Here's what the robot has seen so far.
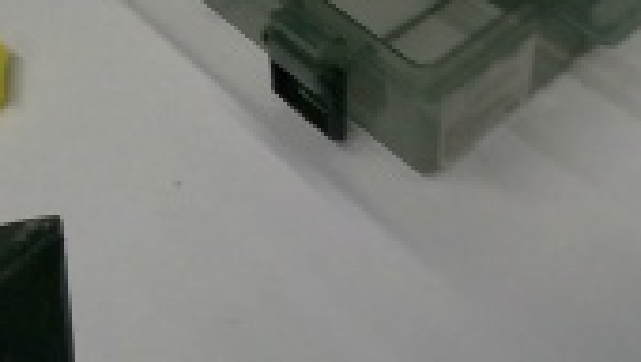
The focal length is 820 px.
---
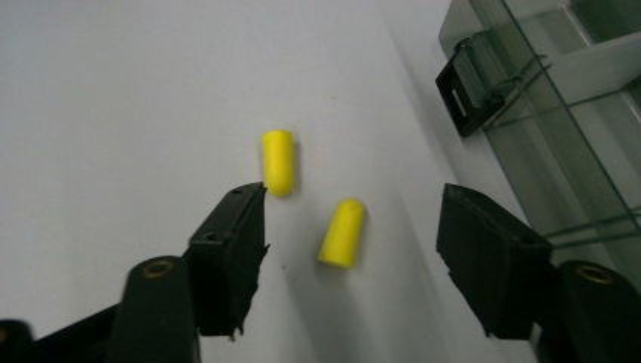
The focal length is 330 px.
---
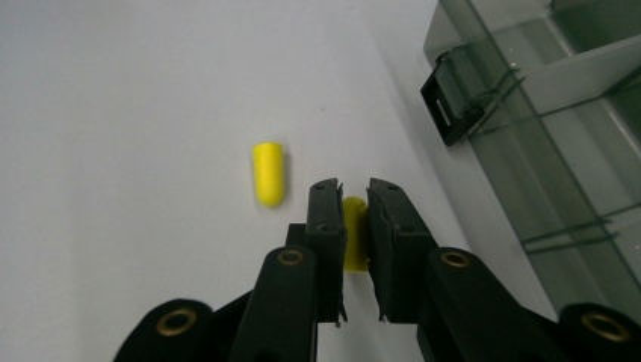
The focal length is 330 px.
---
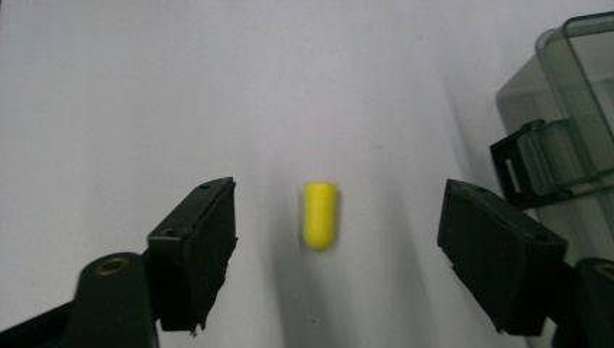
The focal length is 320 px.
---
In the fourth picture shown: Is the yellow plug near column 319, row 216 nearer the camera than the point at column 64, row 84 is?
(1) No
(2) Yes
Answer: 2
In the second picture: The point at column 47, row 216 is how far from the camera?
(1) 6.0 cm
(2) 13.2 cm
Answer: 2
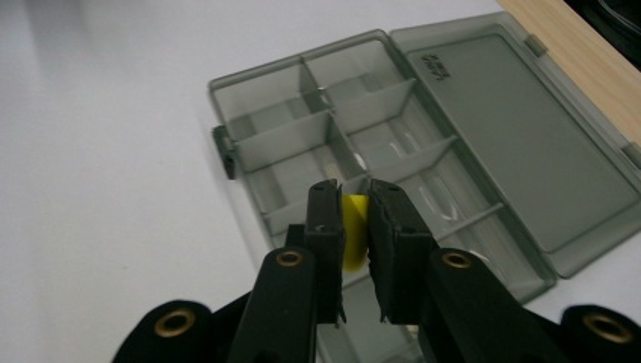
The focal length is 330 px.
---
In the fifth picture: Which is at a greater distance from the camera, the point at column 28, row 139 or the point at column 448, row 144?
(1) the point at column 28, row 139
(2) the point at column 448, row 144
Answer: 1
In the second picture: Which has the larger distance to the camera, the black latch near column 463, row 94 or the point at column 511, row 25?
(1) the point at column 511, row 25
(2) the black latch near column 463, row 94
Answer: 2
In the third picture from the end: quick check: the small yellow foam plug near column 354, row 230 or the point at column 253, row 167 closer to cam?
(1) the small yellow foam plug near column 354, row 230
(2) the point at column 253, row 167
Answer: 1
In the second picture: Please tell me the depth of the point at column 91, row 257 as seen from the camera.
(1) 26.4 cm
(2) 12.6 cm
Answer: 2
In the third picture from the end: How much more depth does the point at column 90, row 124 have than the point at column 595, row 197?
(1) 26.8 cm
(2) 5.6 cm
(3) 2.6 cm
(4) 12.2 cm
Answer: 3
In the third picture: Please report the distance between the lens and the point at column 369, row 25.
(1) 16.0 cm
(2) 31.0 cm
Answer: 1
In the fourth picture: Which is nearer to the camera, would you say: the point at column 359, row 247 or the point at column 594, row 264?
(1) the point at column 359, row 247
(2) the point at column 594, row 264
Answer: 2
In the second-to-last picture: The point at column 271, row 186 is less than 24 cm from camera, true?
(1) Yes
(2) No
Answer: 1
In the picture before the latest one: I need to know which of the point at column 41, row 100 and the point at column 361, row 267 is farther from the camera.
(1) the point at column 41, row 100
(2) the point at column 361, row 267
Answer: 1
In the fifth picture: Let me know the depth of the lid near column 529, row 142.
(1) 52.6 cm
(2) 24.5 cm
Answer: 2
